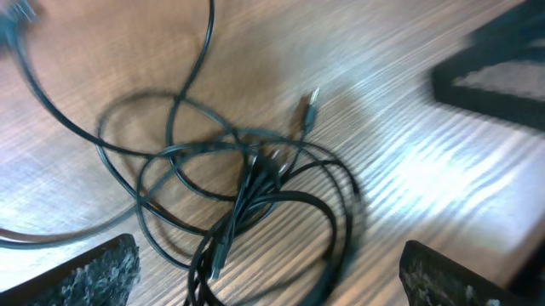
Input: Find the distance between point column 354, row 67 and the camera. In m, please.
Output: 0.236 m.
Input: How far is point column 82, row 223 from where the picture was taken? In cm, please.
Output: 17.5 cm.
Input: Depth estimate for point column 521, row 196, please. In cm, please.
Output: 29.3 cm.
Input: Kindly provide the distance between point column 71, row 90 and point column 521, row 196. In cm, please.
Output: 42.1 cm.
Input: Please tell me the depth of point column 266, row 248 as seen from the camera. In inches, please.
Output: 8.2 in.
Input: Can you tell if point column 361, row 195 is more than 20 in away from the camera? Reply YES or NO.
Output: NO.
